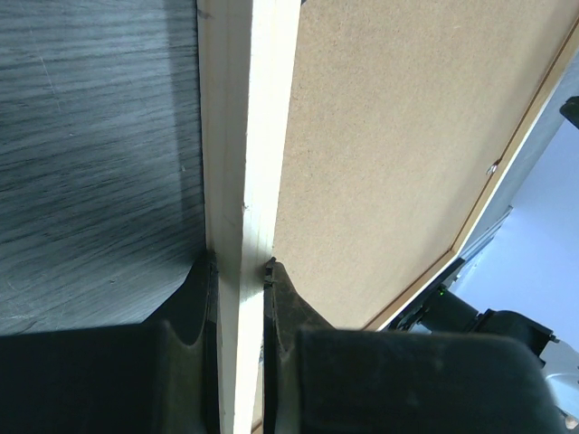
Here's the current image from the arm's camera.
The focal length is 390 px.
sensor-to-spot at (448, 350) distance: 3.4 cm
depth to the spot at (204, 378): 6.4 cm
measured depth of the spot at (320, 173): 15.8 cm
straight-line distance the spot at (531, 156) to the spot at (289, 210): 59.5 cm
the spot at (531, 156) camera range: 62.0 cm
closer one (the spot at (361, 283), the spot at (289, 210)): the spot at (289, 210)
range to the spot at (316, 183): 16.0 cm
